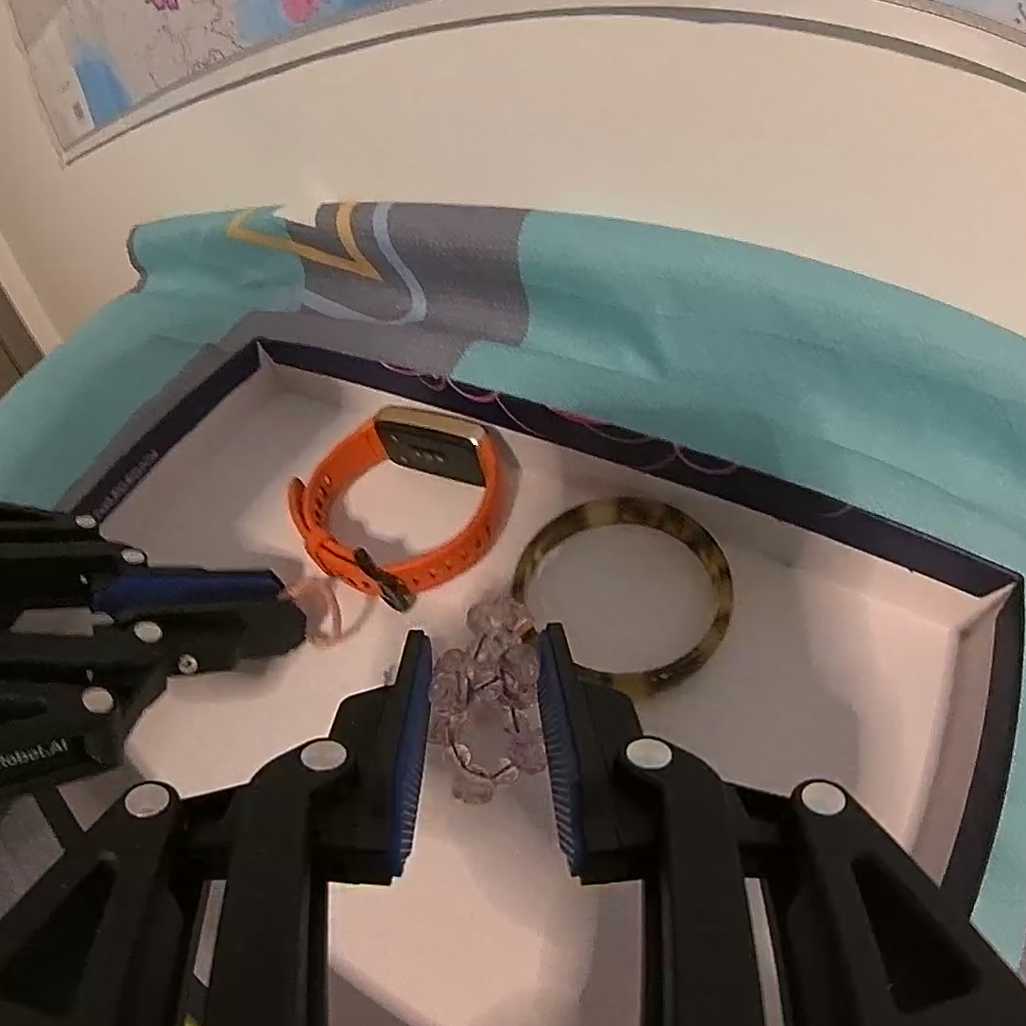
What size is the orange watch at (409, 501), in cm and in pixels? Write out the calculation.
Real size ~ 6.6 cm
Opposite edges: (322, 570), (492, 436)
Size in pixels = sqrt((492 - 322)**2 + (570 - 436)**2) = 216 px
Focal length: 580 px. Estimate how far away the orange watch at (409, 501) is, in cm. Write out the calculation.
Depth = focal length * real size / size in pixels = 580 * 6.6 / 216 = 17.7 cm
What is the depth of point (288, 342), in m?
0.230
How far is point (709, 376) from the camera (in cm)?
22.2
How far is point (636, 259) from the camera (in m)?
0.214
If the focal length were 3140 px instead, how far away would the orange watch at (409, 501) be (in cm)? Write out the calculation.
Depth = focal length * real size / size in pixels = 3140 * 6.6 / 216 = 95.9 cm
